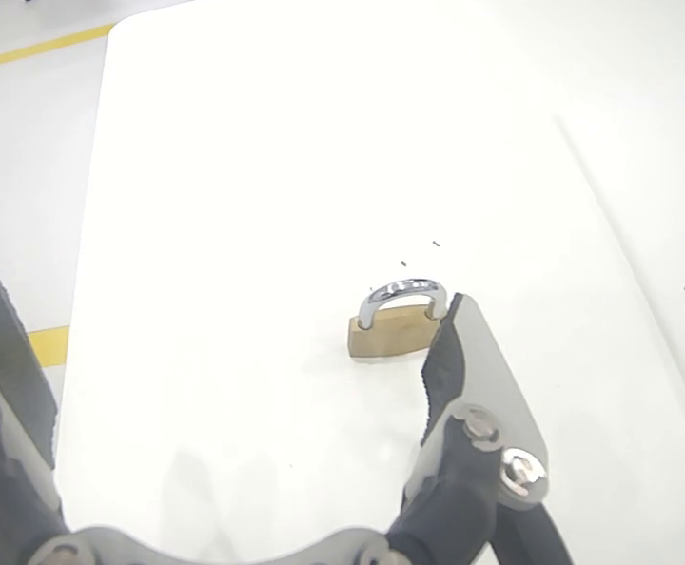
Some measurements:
farther from viewpoint the spot at column 256, row 292 vs the padlock at pixel column 392, row 325: the spot at column 256, row 292
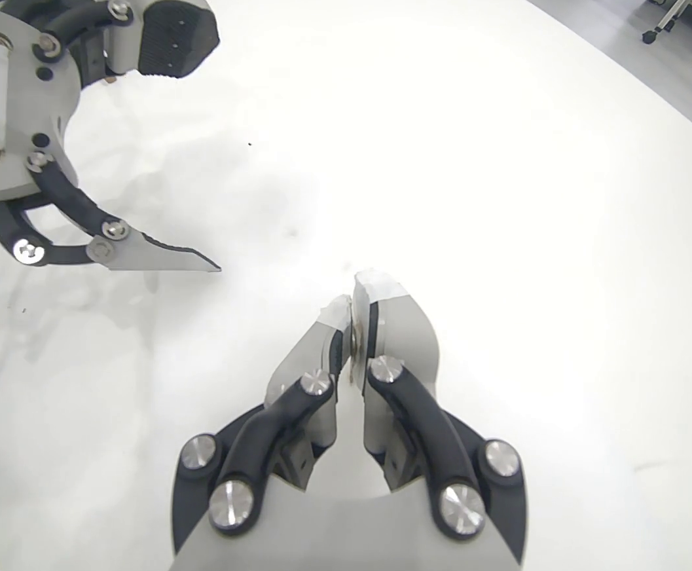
farther from viewpoint the spot at column 74, row 351 vs the thin key at pixel column 353, row 338: the spot at column 74, row 351
